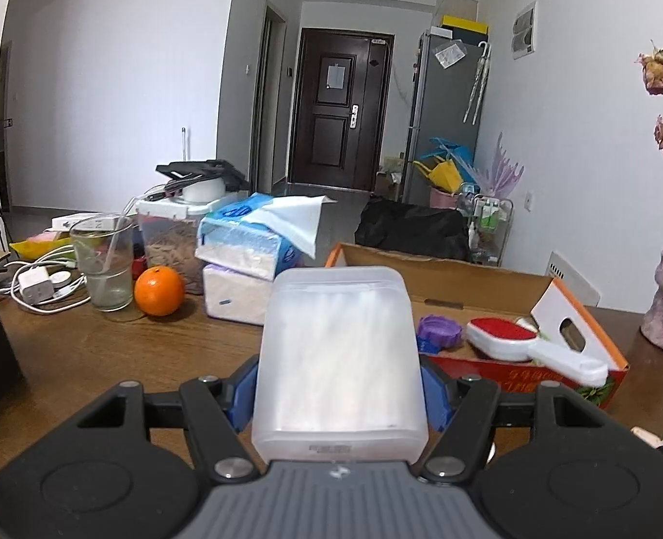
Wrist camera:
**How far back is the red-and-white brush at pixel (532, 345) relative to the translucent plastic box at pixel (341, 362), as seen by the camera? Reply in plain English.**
About 0.182 meters further away.

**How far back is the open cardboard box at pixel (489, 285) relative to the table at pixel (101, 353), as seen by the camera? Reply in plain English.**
About 0.154 meters further away.

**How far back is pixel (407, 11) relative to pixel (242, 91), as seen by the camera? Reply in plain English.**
About 0.872 meters further away.

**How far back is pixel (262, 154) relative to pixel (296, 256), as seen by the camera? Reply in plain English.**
About 3.365 meters further away.

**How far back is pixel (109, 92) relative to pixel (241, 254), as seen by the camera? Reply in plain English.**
About 1.952 meters further away.

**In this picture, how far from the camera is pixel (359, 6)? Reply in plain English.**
Depth: 3.690 meters.

